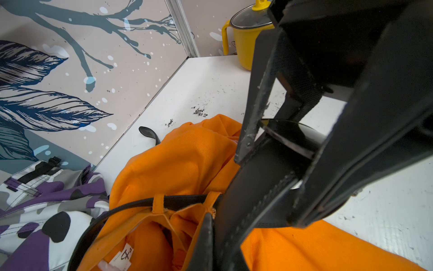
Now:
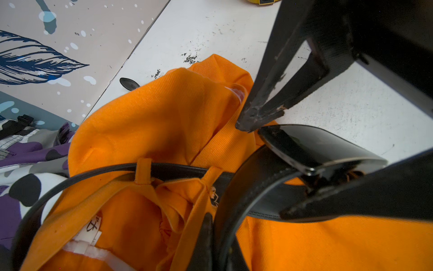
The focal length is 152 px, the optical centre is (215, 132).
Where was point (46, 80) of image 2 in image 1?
[77, 127]
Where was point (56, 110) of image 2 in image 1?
[80, 152]
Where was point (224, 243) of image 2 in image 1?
on the gripper
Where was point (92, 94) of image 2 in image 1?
[112, 138]
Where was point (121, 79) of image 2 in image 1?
[140, 127]
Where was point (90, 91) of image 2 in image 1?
[110, 135]
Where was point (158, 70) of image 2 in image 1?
[171, 120]
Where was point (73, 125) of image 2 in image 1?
[91, 166]
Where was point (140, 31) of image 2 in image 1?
[157, 87]
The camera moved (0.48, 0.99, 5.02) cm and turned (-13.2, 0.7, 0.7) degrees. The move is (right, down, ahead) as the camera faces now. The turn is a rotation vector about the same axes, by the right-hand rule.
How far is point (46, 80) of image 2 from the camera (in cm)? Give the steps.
Match in image 1: (77, 127)
Lens distortion: small
Without the rotation = (77, 127) rotated by (13.2, -0.7, -0.7) degrees = (69, 93)
Shift in x = 69 - 46 = 23 px
Pixels from centre = 69 - 215 = -146 px
Depth = (focal length * move right - pixels from centre * move ahead) / shift = (152 * 0.48 - (-146) * 5.02) / 23 = (72.96 - (-732.92)) / 23 = 805.88 / 23 = 35.0 cm
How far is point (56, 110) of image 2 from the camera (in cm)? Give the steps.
Match in image 1: (80, 152)
Lens distortion: small
Without the rotation = (80, 152) rotated by (13.2, -0.7, -0.7) degrees = (77, 119)
Shift in x = 77 - 56 = 21 px
Pixels from centre = 77 - 215 = -138 px
Depth = (focal length * move right - pixels from centre * move ahead) / shift = (152 * 0.48 - (-138) * 5.02) / 21 = (72.96 - (-692.76)) / 21 = 765.72 / 21 = 36.5 cm
